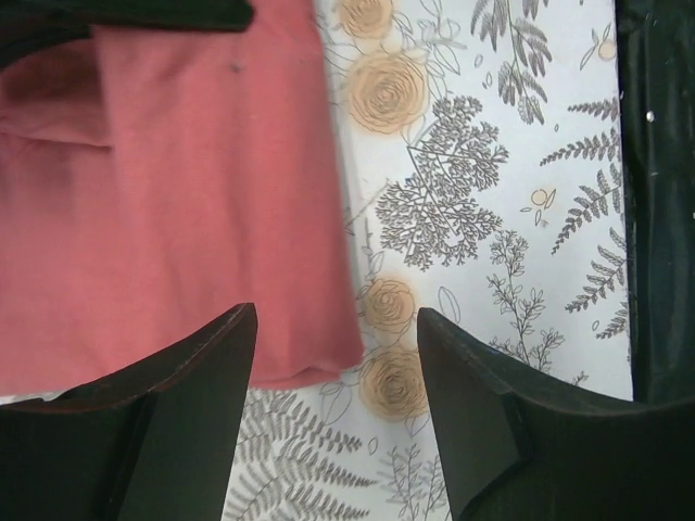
Q1. Relative to the camera, is point column 295, row 66 nearer than point column 43, row 386?
A: Yes
B: No
A1. A

Q2. Along the viewing direction, how far away is point column 37, row 238?
A: 47.0 centimetres
B: 191.6 centimetres
C: 94.9 centimetres
D: 23.3 centimetres
A2. D

Q3. what is distance of point column 84, row 79 to the camera
A: 30.5 centimetres
B: 21.0 centimetres
C: 44.2 centimetres
D: 64.2 centimetres
A3. B

Q4. What distance is point column 131, row 134 from the camera at?
A: 4.6 centimetres
B: 19.1 centimetres
C: 9.3 centimetres
A4. B

Q5. Given point column 169, row 429 and point column 352, row 453, return the one closer to the camera.
A: point column 352, row 453
B: point column 169, row 429
A5. B

Q6. Roughly how far is point column 84, row 79 from point column 352, row 453 in the actual scene?
A: 15.7 centimetres
B: 10.5 centimetres
C: 7.0 centimetres
D: 23.5 centimetres
A6. D

